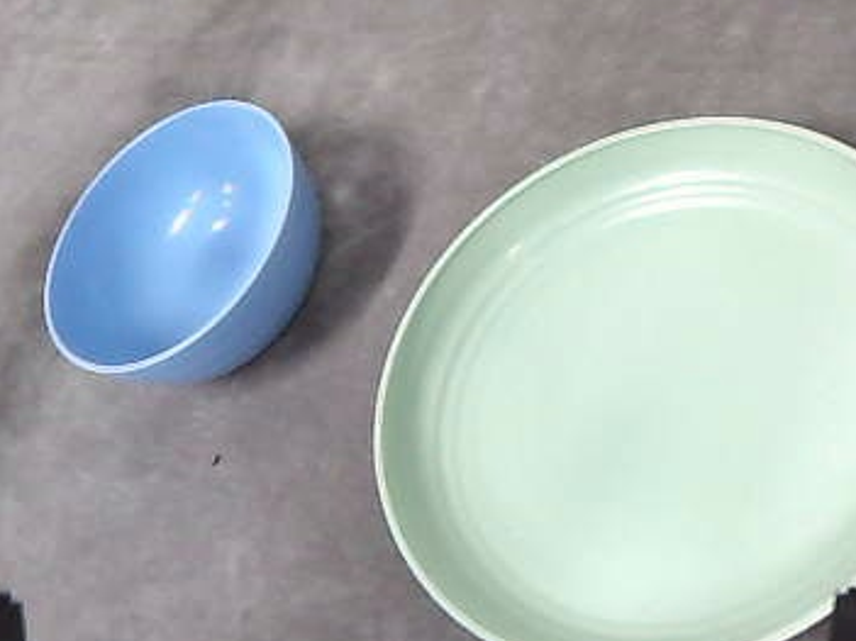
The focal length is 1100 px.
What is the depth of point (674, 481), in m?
0.356
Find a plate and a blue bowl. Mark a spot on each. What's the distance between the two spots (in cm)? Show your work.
Plate: pixel (676, 383), depth ≈ 37.0 cm
Blue bowl: pixel (189, 249), depth ≈ 52.2 cm
Gap across the image ≈ 20.6 cm
Depth gap = 52.2 - 37.0 = 15.2 cm
Straight-line distance = √(gap across the image² + depth gap²) = √(20.6² + 15.2²) = 25.6 cm
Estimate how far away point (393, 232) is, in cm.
47.8
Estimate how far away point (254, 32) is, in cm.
59.8
